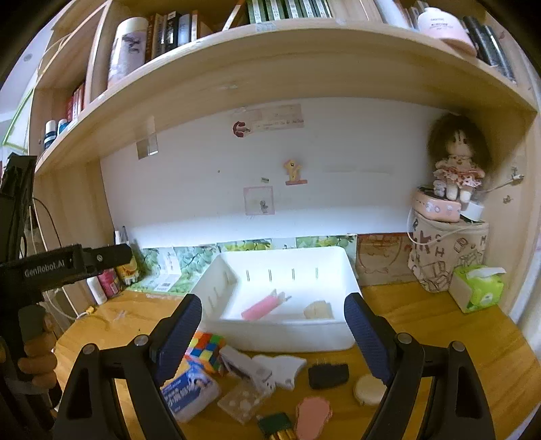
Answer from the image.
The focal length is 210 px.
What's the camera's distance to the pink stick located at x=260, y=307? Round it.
Its depth is about 42cm.

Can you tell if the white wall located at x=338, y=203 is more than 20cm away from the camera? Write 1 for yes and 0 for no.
1

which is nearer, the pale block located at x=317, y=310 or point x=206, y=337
Point x=206, y=337 sits closer.

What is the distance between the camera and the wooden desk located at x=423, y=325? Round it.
30cm, roughly.

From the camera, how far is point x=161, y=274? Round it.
63cm from the camera.

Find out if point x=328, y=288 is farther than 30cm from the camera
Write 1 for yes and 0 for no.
1

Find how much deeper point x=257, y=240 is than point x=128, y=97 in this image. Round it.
33cm, approximately.

